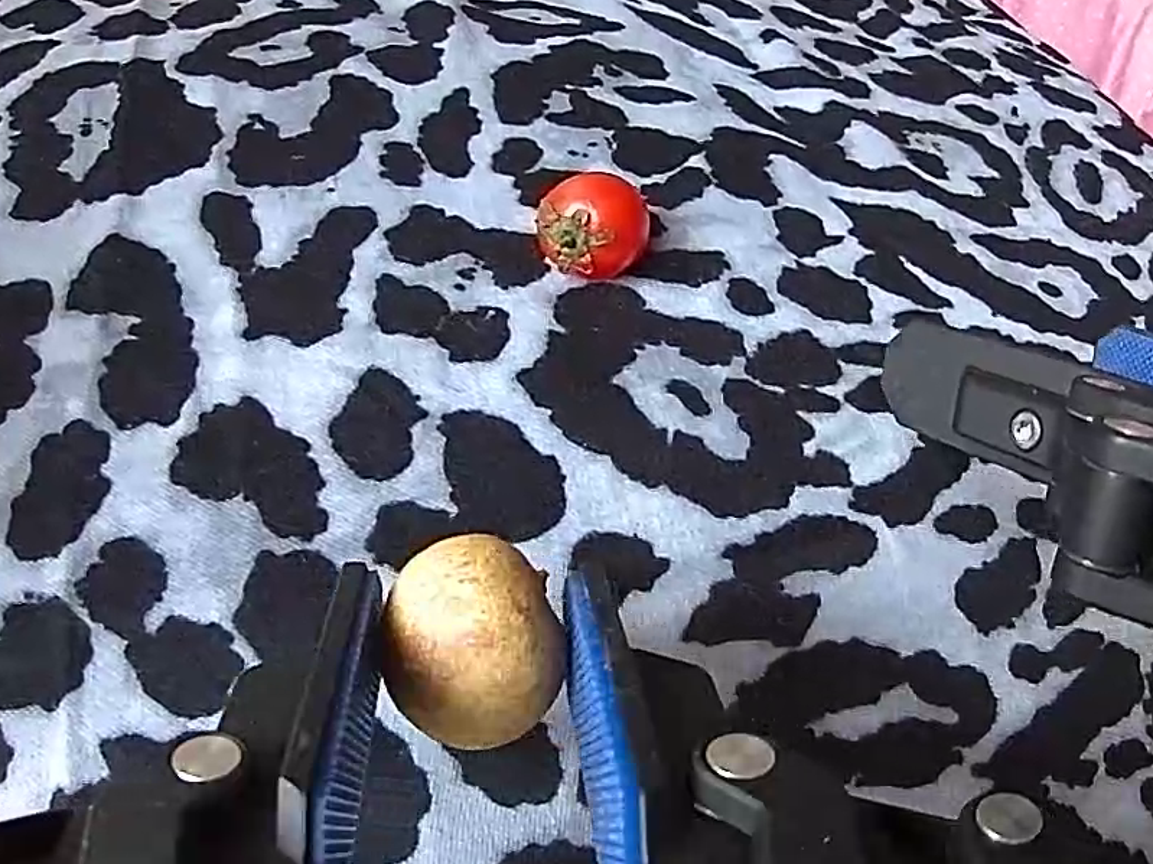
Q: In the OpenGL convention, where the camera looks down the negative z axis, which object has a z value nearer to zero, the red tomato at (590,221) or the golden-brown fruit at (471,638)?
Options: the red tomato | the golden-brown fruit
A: the golden-brown fruit
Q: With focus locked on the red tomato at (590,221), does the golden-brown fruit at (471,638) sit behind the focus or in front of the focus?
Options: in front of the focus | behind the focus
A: in front of the focus
